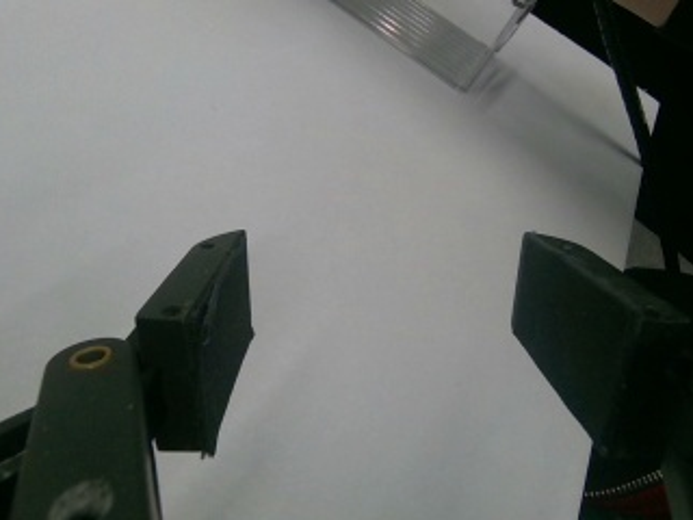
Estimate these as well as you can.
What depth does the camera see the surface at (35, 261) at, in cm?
16.9 cm.
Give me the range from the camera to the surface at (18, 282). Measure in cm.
16.3 cm.
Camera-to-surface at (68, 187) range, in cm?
19.0 cm.
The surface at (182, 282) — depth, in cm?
8.0 cm.
